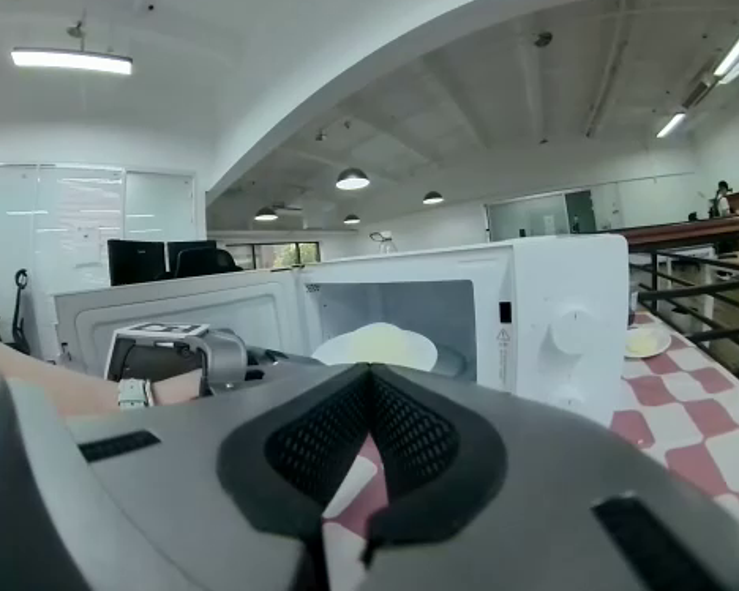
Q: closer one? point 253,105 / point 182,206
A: point 253,105
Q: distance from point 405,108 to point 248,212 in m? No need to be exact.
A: 4.1
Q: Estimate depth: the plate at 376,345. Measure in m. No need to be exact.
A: 0.3
